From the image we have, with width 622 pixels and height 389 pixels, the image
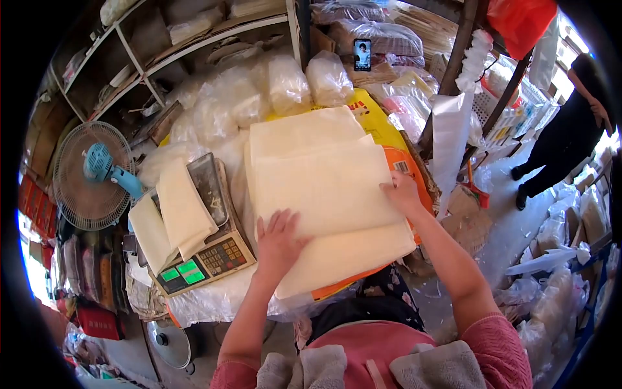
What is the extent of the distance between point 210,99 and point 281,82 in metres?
0.262

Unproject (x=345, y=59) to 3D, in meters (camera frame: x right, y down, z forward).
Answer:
(0.117, -0.693, 0.823)

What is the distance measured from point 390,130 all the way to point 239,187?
1.665 ft

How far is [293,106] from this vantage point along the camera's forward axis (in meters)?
0.638

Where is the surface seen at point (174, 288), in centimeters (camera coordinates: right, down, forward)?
(-41.2, 25.2, 40.1)

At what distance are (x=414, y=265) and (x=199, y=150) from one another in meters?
1.016

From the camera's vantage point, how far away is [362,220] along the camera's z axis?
1.361 ft

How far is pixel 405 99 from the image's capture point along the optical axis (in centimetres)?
63.9

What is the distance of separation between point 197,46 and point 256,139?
57.1 centimetres

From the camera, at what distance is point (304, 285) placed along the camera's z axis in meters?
0.389

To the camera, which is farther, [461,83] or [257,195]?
[257,195]

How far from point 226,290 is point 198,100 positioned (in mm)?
679

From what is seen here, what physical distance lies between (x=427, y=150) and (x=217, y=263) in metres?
0.659

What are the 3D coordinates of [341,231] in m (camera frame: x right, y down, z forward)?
(0.039, 0.068, 0.406)

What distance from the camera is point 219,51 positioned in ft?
3.887

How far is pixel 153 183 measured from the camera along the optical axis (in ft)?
1.559

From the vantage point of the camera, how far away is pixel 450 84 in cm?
32.2

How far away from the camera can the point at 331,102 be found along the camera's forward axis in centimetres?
65.2

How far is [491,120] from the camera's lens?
53.1 cm

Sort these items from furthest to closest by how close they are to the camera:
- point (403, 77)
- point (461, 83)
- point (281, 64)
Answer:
point (403, 77), point (281, 64), point (461, 83)

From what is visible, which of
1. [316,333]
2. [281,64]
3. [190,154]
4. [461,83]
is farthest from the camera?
[281,64]

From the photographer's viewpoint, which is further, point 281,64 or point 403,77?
point 403,77

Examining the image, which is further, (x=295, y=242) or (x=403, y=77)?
(x=403, y=77)
